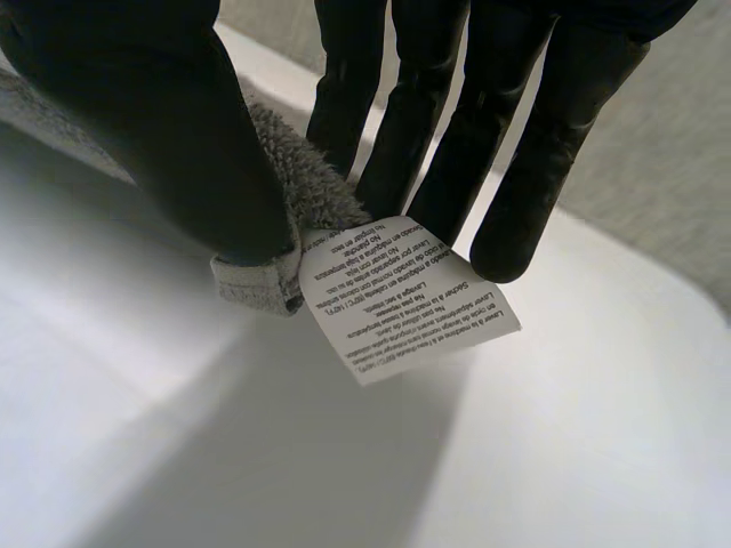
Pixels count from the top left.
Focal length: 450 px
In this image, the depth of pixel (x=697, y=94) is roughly 19.4 in.
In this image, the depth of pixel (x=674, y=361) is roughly 13.1 in.
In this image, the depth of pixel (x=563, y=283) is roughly 14.4 in.
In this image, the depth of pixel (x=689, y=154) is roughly 20.3 in.
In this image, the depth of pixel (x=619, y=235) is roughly 22.7 in.
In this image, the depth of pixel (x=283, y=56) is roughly 25.8 in.
